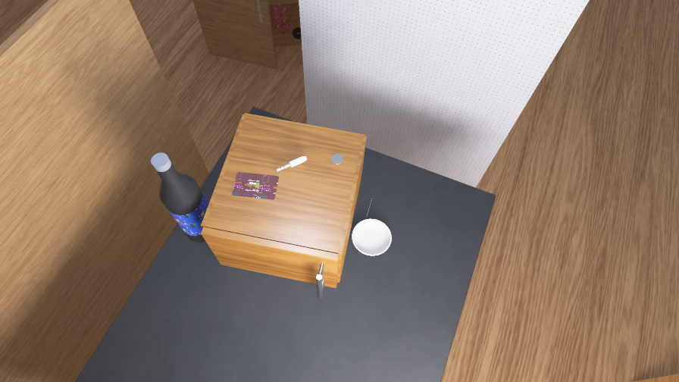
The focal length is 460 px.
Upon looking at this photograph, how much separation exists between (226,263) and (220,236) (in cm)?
16.8

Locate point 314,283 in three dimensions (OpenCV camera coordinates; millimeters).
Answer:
(-56, 203, 1005)

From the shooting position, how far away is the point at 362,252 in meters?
1.03

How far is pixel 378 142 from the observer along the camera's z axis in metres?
1.73

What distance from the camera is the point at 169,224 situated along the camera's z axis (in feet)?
5.46

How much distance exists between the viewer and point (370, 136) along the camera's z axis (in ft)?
5.61

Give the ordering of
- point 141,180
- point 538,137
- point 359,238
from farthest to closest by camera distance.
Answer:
point 538,137, point 141,180, point 359,238

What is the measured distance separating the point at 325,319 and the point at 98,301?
0.85 metres

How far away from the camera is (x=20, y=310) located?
1.12 metres

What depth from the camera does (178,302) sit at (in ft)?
3.24

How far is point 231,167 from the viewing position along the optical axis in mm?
931

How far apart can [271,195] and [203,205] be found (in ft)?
0.52

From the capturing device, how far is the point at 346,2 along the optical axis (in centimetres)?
123.4

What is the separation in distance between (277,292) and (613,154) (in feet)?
6.45

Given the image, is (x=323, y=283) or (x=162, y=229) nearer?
(x=323, y=283)

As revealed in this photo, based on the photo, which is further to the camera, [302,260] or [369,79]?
[369,79]

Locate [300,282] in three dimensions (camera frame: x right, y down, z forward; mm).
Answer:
(-87, 203, 1014)
